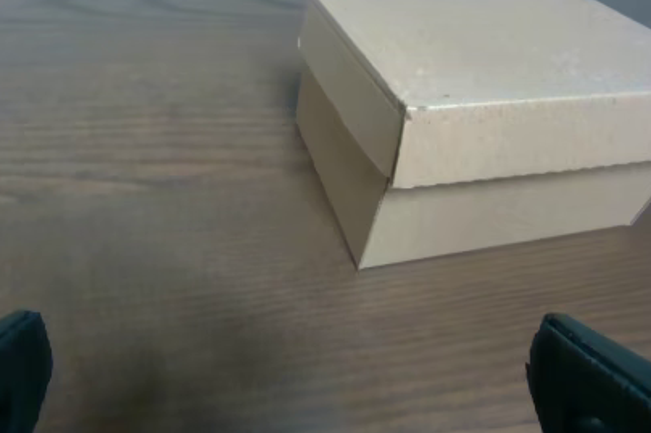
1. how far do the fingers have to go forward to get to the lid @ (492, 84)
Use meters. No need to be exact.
0.16 meters
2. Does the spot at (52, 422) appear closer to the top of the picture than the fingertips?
no
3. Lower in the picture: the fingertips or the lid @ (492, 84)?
the fingertips
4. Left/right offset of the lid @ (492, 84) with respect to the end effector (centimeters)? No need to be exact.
right 9 centimeters
